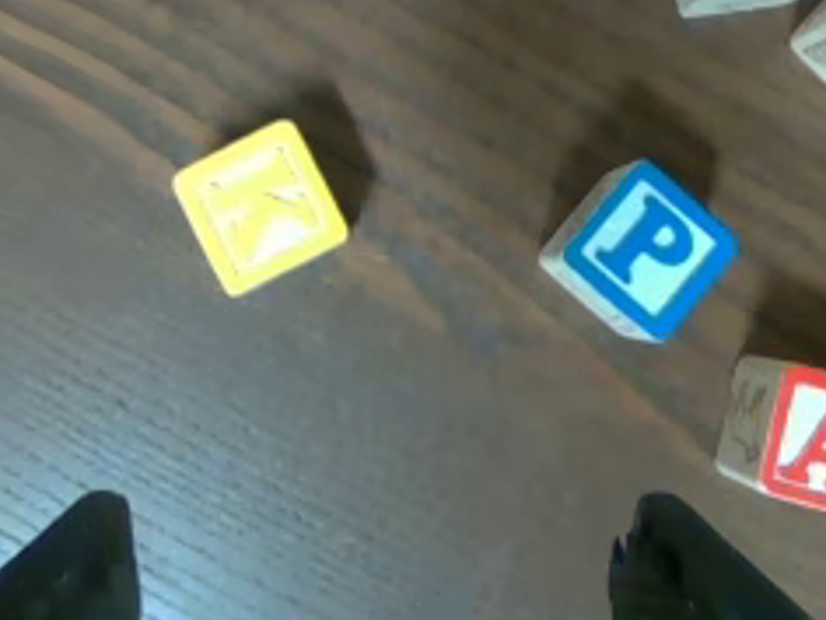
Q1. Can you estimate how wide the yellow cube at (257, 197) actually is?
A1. About 2.9 cm across.

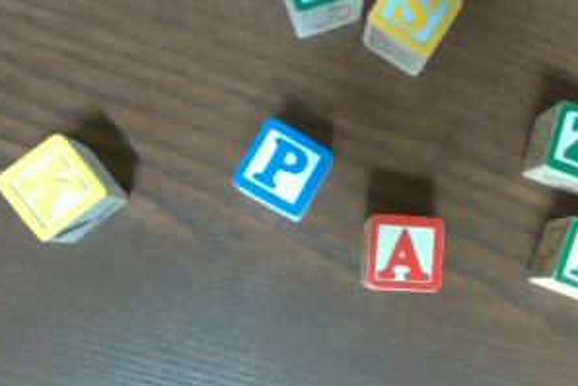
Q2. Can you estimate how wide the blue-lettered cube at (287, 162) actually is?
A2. About 3.1 cm across.

